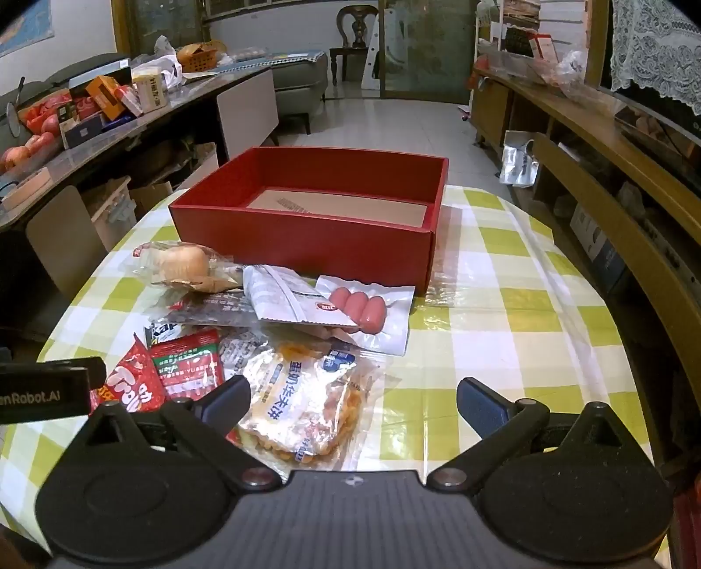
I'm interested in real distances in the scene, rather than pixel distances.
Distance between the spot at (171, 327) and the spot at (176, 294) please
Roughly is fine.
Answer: 4cm
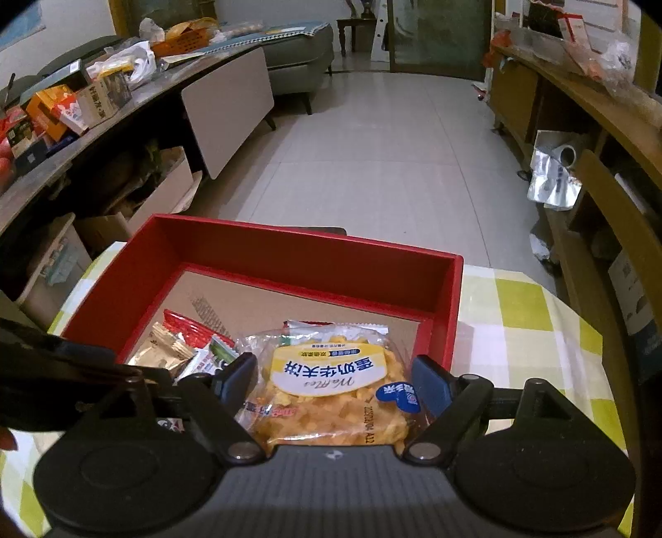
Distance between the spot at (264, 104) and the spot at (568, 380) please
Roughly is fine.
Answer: 123cm
